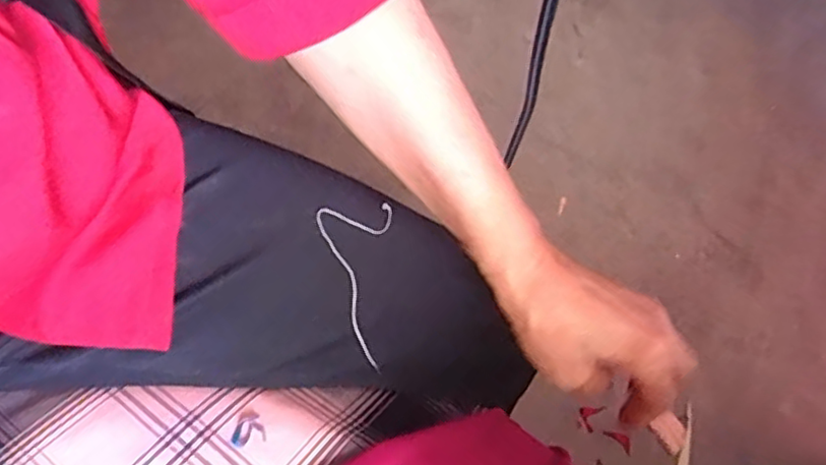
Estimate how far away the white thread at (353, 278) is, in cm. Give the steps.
Edge pixels: (386, 202), (371, 366)
True size ~ 10.8 cm
Apparent size = sqrt((386 - 371)**2 + (366 - 202)**2) = 165 px
Focal length ~ 640 px
Distance from the camera = focal length * true size / apparent size = 640 * 10.8 / 165 = 41.9 cm
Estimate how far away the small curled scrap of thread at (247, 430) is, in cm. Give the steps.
Edge pixels: (243, 411), (243, 447)
True size ~ 2.2 cm
Apparent size = 447 - 411 = 36 px
Distance from the camera = focal length * true size / apparent size = 640 * 2.2 / 36 = 39.1 cm
